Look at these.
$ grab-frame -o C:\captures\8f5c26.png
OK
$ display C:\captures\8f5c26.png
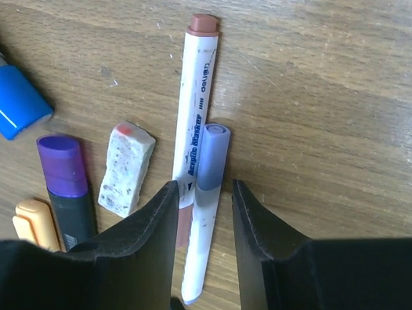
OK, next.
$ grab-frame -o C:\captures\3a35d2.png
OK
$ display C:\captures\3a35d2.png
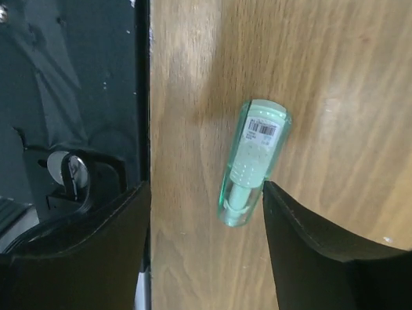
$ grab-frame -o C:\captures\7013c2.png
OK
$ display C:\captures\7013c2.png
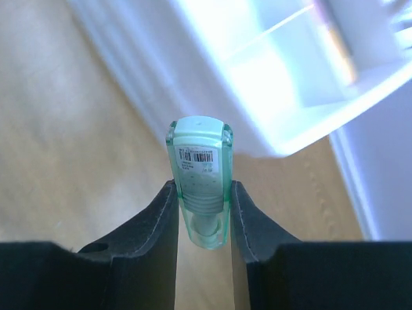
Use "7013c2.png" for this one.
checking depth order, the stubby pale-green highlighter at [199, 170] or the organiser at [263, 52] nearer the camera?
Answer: The stubby pale-green highlighter.
